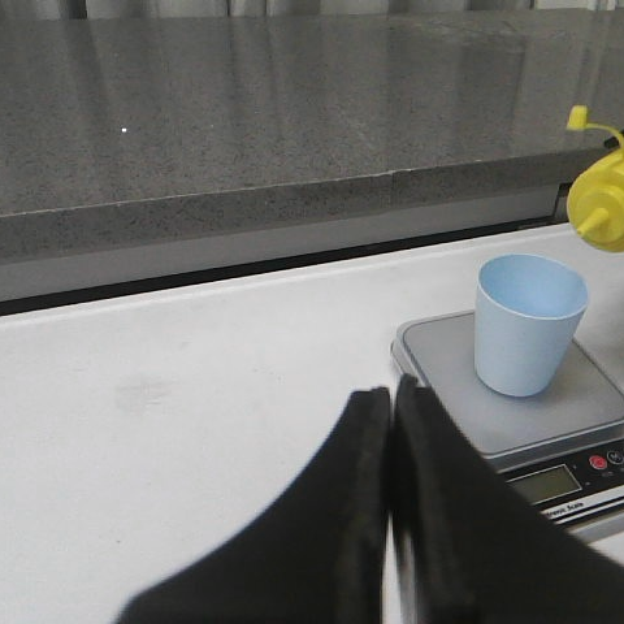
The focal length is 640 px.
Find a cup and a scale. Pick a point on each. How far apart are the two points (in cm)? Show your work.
Cup: at (533, 298), depth ≈ 46.0 cm
Scale: at (570, 447), depth ≈ 44.2 cm
Offset across the image ≈ 10.5 cm
Depth offset = 46.0 - 44.2 = 1.8 cm
Total distance = √(offset across the image² + depth offset²) = √(10.5² + 1.8²) = 10.7 cm
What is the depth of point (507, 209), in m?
0.718
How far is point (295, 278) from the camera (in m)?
0.626
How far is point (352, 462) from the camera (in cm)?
9.1
